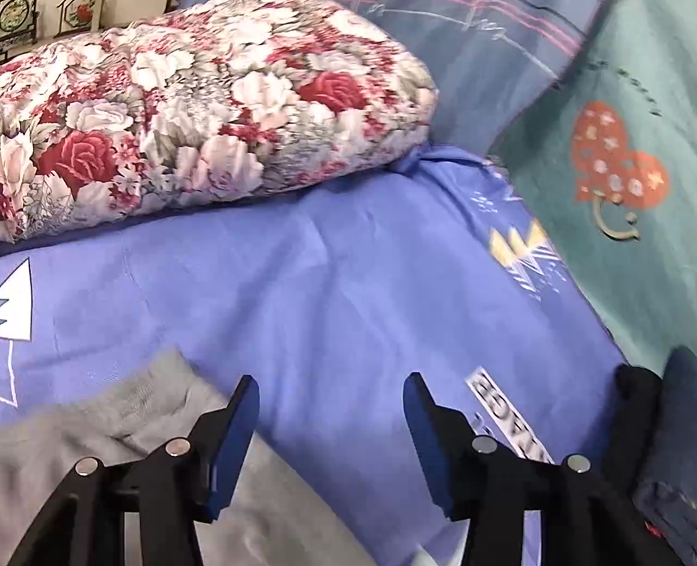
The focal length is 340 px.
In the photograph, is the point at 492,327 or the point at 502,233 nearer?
the point at 492,327

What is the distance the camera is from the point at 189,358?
0.24 m

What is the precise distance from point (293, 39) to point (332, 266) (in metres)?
0.30

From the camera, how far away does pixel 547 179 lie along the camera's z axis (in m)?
0.42

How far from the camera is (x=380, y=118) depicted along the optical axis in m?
0.36

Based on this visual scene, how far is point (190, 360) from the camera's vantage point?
0.24 meters

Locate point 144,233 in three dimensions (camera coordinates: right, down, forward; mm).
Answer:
(-208, -53, 294)

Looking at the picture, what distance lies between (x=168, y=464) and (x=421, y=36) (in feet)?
2.04

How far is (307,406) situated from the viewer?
0.24 m

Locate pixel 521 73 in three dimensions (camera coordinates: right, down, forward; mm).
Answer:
(220, -266, 320)

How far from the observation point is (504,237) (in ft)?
1.33

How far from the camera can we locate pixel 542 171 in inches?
16.55

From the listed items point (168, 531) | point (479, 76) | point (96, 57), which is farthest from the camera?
point (479, 76)

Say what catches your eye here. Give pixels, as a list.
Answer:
- plaid pillow (421,8)
- teal blanket (677,79)
- pants (13,495)

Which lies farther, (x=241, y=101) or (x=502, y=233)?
(x=502, y=233)

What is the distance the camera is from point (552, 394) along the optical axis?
0.973 ft

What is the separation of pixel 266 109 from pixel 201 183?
10.3 cm

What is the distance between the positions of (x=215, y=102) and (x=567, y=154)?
0.45 metres
